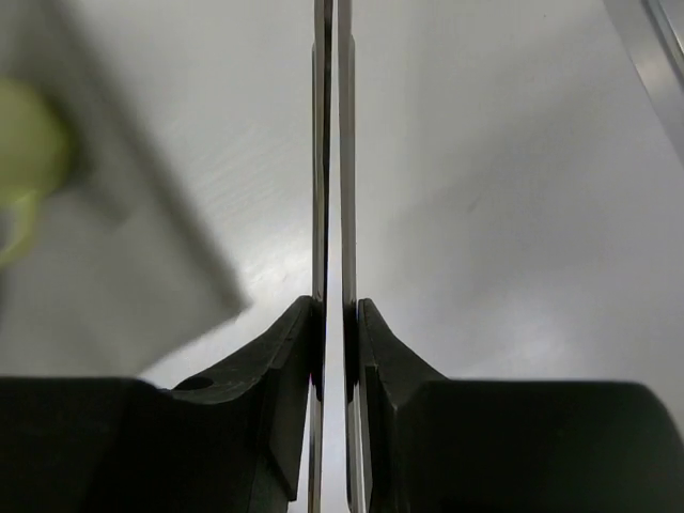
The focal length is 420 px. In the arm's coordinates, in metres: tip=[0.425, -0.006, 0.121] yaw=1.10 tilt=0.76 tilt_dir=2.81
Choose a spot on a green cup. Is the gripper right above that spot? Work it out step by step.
Green cup: pixel (36, 139)
Where the gripper would land: (365, 264)
Offset right in the picture ≈ -0.183 m
Offset up in the picture ≈ 0.072 m
Picture right, in the arm's axes = (cos(yaw), sin(yaw)) = (cos(1.10), sin(1.10)) = (0.454, 0.891)
Picture up, in the arm's axes = (-sin(yaw), cos(yaw)) = (-0.891, 0.454)
Move = offset right * picture right + offset up * picture up = -0.183 * (0.454, 0.891) + 0.072 * (-0.891, 0.454) = (-0.147, -0.130) m
Goal = tip + move = (0.425, -0.006) + (-0.147, -0.130) = (0.278, -0.136) m
Length of the move = sqrt((-0.147)^2 + (-0.130)^2) = 0.196 m
Lined up (within 0.02 m)? 0.196 >= 0.02, so no
